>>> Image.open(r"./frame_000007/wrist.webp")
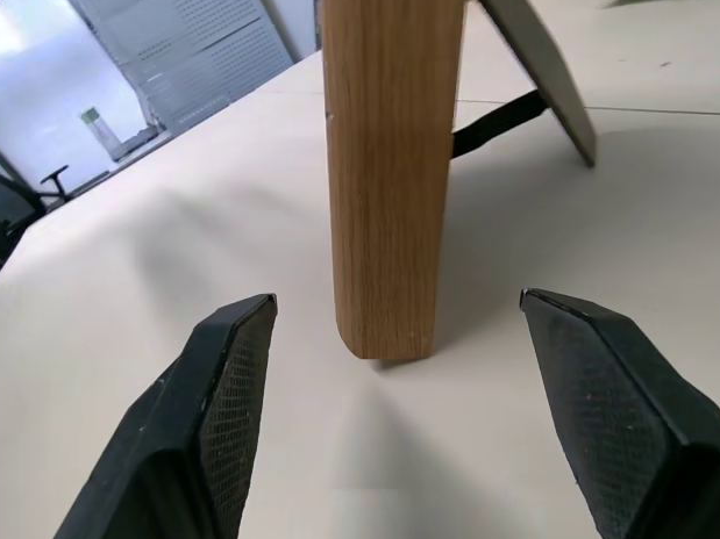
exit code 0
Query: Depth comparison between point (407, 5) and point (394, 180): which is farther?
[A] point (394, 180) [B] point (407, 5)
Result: [A] point (394, 180)
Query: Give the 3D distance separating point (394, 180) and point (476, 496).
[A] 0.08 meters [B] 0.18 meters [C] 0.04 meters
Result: [A] 0.08 meters
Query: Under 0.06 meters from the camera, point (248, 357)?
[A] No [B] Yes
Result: [A] No
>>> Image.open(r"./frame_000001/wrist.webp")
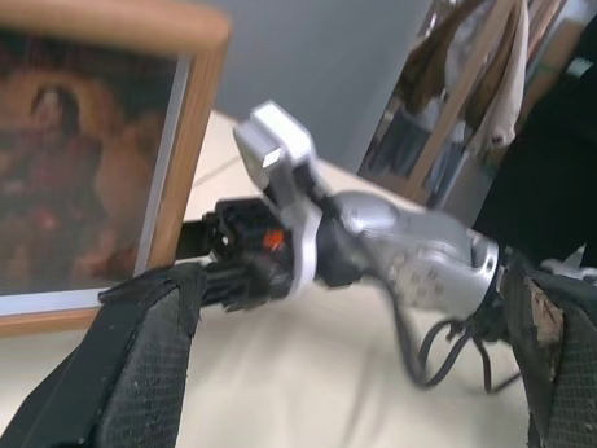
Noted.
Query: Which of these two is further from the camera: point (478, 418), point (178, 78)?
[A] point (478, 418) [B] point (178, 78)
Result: [A] point (478, 418)
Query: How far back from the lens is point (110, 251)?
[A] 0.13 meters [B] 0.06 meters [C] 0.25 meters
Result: [C] 0.25 meters
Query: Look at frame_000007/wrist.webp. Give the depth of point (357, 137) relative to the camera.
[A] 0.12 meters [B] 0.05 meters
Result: [A] 0.12 meters
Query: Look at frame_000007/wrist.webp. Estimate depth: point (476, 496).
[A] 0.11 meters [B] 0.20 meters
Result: [A] 0.11 meters
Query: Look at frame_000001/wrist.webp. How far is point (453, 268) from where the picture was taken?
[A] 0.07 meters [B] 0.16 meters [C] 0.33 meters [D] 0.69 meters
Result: [C] 0.33 meters
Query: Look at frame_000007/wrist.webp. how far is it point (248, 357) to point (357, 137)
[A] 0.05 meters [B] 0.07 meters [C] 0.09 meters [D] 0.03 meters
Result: [B] 0.07 meters
